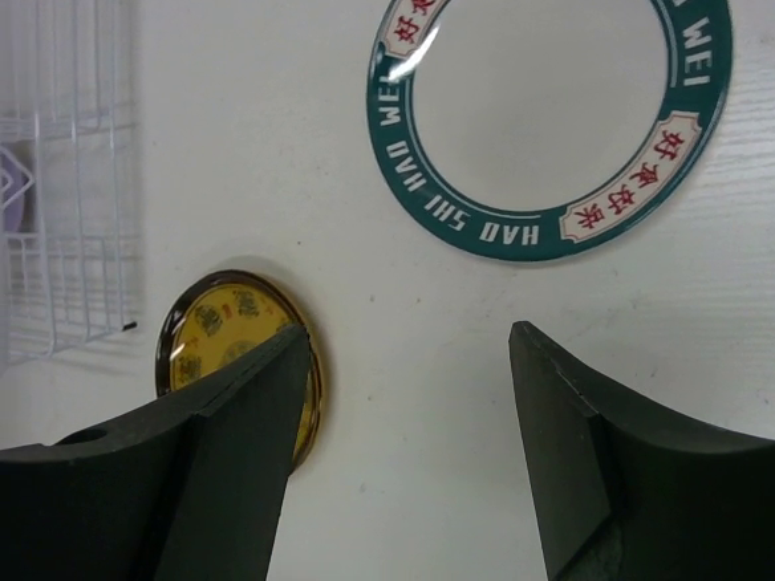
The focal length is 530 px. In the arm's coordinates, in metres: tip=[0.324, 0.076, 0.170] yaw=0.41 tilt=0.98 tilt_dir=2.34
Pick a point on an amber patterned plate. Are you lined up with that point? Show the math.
Amber patterned plate: pixel (227, 342)
Going straight down, the gripper lands at: (545, 305)
Error right in the picture ≈ -0.226 m
Error up in the picture ≈ -0.029 m
Picture right, in the arm's axes = (cos(yaw), sin(yaw)) = (cos(0.41), sin(0.41)) = (0.917, 0.399)
Picture up, in the arm's axes = (-sin(yaw), cos(yaw)) = (-0.399, 0.917)
Move = error right × picture right + error up × picture up = -0.226 × (0.917, 0.399) + (-0.029) × (-0.399, 0.917) = (-0.196, -0.117) m
Target = tip + move = (0.324, 0.076) + (-0.196, -0.117) = (0.128, -0.041) m
Length of the move = √((-0.196)² + (-0.117)²) = 0.228 m
Lined up (within 0.02 m)? 0.228 ≥ 0.02, so no
